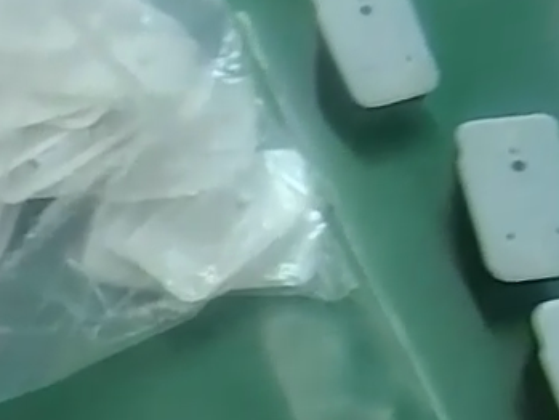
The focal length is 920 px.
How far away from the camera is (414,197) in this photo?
41.2cm

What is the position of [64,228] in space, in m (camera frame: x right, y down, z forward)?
(-0.087, 0.007, 0.370)

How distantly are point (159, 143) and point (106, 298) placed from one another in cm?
6.4

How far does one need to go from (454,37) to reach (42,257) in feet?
2.156

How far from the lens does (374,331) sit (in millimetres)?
347

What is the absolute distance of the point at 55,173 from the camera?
374 mm

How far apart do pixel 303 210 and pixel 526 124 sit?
0.311 ft

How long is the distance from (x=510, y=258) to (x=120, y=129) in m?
0.162

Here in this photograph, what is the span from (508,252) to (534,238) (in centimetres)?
1.2

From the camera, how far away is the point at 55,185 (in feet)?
1.222

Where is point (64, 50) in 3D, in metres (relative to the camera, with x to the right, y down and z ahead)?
(-0.090, -0.067, 0.389)

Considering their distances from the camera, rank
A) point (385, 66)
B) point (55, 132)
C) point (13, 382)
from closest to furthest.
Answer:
point (13, 382) → point (55, 132) → point (385, 66)

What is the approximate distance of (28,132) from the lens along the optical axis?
376 millimetres

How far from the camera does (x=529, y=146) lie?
372 mm

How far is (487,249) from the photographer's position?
1.186 feet

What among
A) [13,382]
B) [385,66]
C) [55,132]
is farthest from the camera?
[385,66]

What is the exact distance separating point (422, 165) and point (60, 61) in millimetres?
163

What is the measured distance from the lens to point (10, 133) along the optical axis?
37.4 cm

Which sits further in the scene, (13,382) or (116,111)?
(116,111)

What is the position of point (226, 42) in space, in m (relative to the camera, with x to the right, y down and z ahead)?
(-0.021, -0.065, 0.366)

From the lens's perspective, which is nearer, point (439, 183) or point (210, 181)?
point (210, 181)

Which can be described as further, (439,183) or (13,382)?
(439,183)

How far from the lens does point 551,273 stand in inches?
14.13
